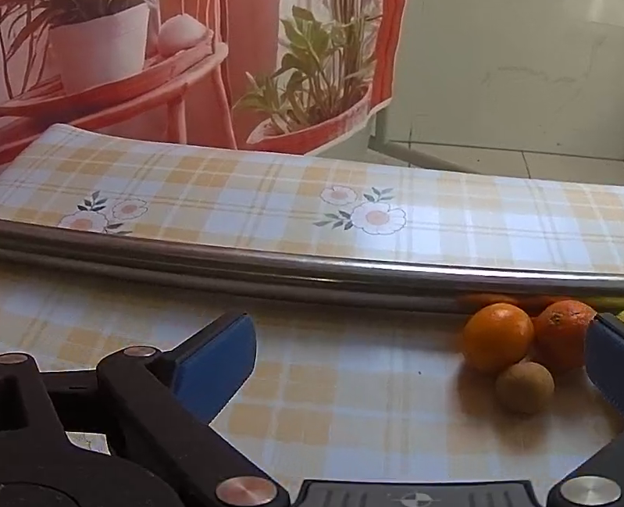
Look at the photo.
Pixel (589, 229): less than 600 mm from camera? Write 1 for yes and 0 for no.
1
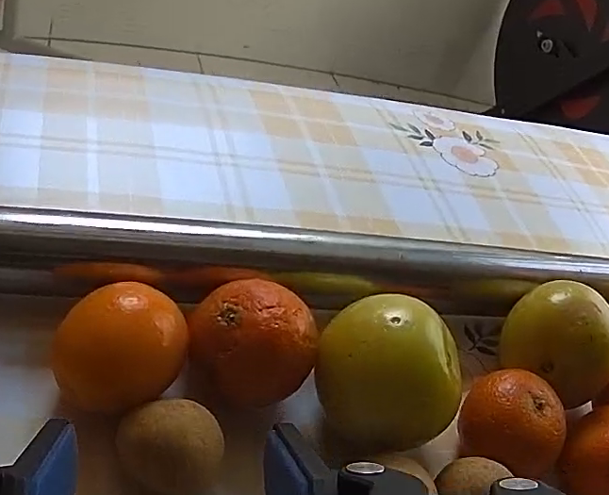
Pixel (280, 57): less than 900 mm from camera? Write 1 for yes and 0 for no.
0
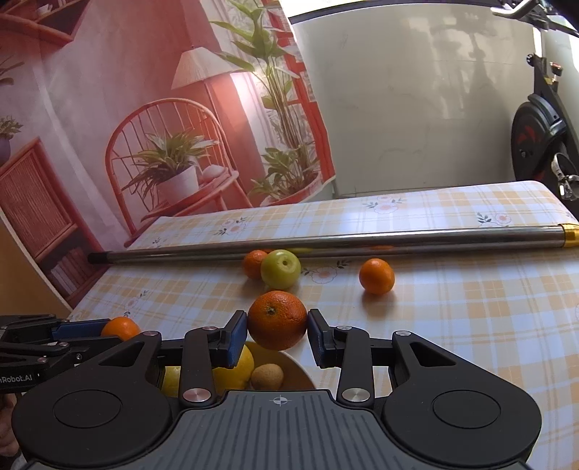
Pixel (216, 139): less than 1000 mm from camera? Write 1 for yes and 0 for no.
1
